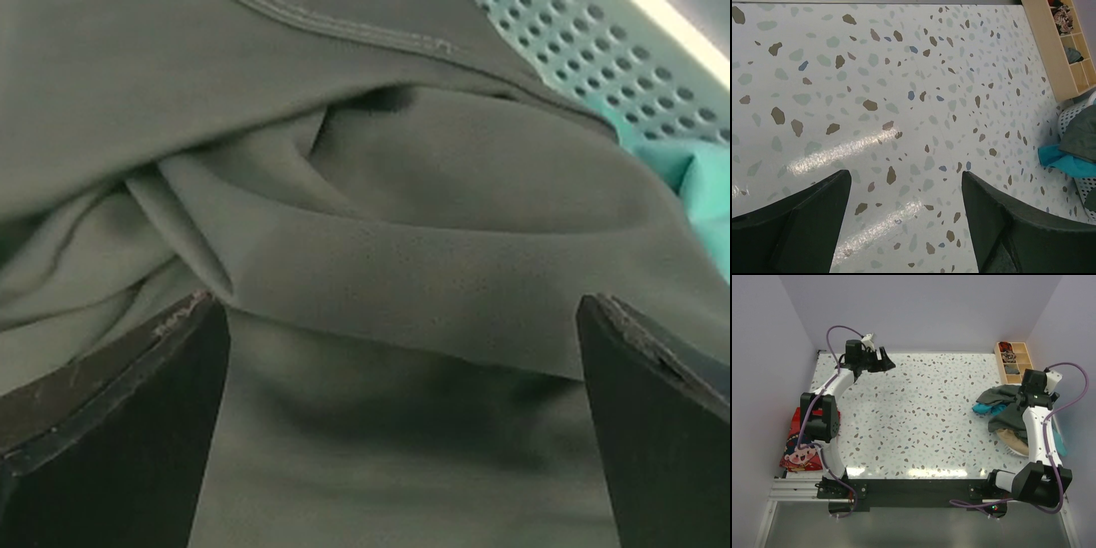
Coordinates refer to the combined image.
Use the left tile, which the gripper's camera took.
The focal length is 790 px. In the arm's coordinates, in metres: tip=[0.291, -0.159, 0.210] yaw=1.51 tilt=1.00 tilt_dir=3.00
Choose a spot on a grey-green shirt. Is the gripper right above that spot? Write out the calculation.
Grey-green shirt: at (352, 266)
Spot straight below the gripper: (383, 312)
Offset right in the picture ≈ -0.008 m
Offset up in the picture ≈ 0.011 m
Picture right, in the arm's axes = (cos(yaw), sin(yaw)) = (cos(1.51), sin(1.51)) = (0.061, 0.998)
Picture up, in the arm's axes = (-sin(yaw), cos(yaw)) = (-0.998, 0.061)
Move = offset right * picture right + offset up * picture up = -0.008 * (0.061, 0.998) + 0.011 * (-0.998, 0.061) = (-0.011, -0.007) m
Goal = tip + move = (0.291, -0.159) + (-0.011, -0.007) = (0.280, -0.166) m
Length of the move = sqrt((-0.011)^2 + (-0.007)^2) = 0.013 m
Lined up (within 0.02 m)? 0.013 < 0.02, so yes
